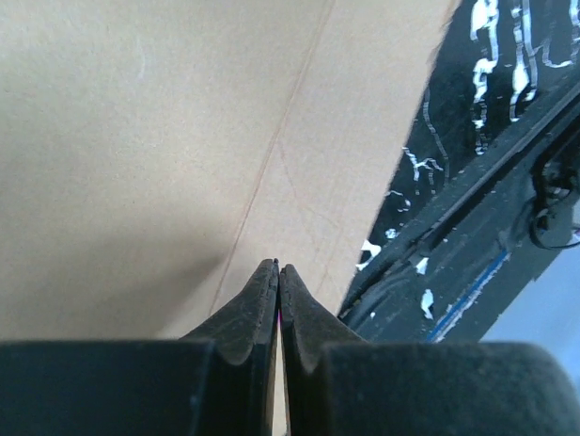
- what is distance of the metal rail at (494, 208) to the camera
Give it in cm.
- Around 29.4 cm.
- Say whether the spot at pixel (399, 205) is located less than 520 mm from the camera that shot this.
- Yes.
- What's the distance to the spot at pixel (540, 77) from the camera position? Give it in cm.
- I'd estimate 27.5 cm.
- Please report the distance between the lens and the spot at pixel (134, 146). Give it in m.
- I'd say 0.138 m.
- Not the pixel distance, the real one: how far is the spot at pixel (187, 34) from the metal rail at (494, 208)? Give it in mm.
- Roughly 247 mm in a straight line.
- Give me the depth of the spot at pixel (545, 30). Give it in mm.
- 261 mm.
